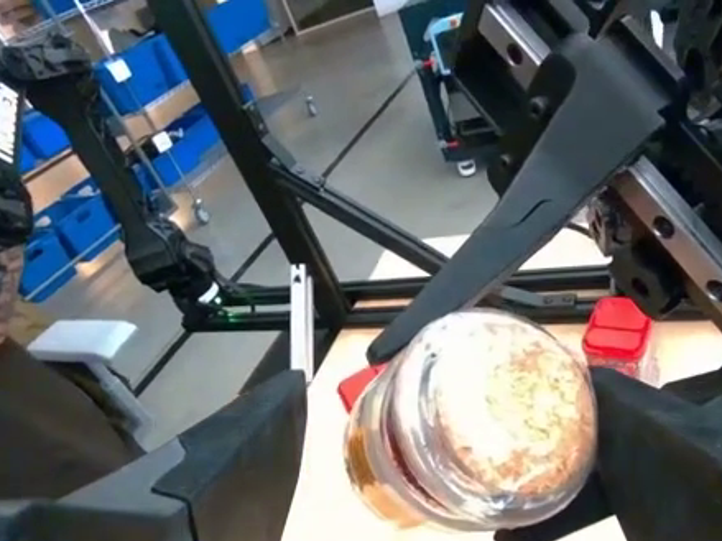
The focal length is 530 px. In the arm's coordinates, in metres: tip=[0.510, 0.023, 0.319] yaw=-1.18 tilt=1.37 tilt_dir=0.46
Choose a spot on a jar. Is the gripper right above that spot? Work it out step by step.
Jar: at (469, 438)
Spot straight below the gripper: (444, 386)
Offset right in the picture ≈ 0.005 m
Offset up in the picture ≈ -0.022 m
Picture right, in the arm's axes = (cos(yaw), sin(yaw)) = (cos(-1.18), sin(-1.18)) = (0.381, -0.925)
Picture up, in the arm's axes = (-sin(yaw), cos(yaw)) = (0.925, 0.381)
Move = offset right * picture right + offset up * picture up = 0.005 * (0.381, -0.925) + (-0.022) * (0.925, 0.381) = (-0.018, -0.013) m
Target = tip + move = (0.510, 0.023) + (-0.018, -0.013) = (0.492, 0.010) m
Distance to move = sqrt((-0.018)^2 + (-0.013)^2) = 0.022 m
Lined up (within 0.02 m)? 0.022 >= 0.02, so no
